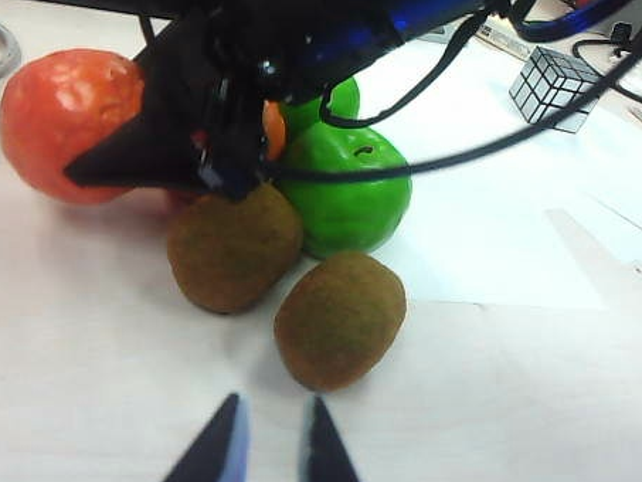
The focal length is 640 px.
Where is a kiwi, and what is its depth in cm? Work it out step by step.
Pixel: (340, 319)
Opposite edges: (289, 371), (389, 271)
Size in the image = √((389 − 289)² + (371 − 271)²) = 141 px
Actual size ≈ 6.6 cm
Distance = focal length × actual size / size in the image = 640 × 6.6 / 141 = 30.0 cm
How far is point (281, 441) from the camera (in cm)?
28.2
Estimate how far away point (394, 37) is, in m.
0.26
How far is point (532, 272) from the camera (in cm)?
44.2
